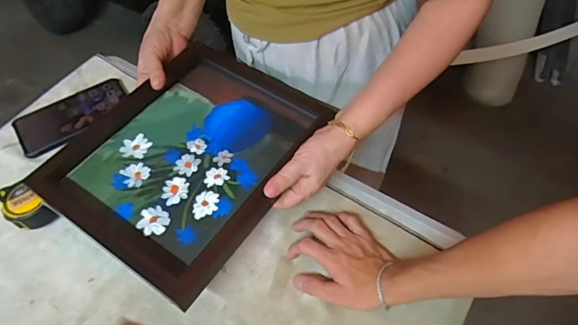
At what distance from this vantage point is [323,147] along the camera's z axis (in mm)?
487

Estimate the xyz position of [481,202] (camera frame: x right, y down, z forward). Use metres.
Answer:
(0.654, 0.137, 1.408)

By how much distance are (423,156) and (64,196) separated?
1201mm

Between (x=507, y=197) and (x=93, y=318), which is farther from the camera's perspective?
(x=507, y=197)

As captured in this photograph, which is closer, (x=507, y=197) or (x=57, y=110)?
(x=57, y=110)

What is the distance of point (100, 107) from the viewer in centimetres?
66.5

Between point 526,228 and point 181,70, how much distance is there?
1.669 ft

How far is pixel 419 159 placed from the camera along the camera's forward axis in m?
1.445

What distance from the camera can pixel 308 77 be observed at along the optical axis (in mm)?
597

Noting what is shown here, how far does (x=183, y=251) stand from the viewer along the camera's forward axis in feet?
1.599

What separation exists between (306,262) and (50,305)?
31.6cm

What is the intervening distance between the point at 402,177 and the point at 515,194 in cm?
38.5

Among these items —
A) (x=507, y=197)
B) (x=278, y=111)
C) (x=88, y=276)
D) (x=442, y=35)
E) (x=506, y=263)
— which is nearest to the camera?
(x=506, y=263)

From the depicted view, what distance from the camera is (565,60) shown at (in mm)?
1643

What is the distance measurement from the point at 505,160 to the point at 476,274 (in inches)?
48.49

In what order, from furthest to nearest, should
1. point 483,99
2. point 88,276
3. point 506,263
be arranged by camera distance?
point 483,99 > point 88,276 > point 506,263

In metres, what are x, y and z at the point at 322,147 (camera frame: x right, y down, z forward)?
(0.039, -0.017, 0.487)

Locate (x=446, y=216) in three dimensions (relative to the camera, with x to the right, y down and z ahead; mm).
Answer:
(535, 184, 1411)

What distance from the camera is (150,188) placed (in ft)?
1.763

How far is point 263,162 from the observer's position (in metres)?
0.553

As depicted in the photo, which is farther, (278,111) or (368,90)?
(278,111)

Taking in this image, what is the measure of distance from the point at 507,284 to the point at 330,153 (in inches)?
8.82

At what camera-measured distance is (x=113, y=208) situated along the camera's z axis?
0.523 metres
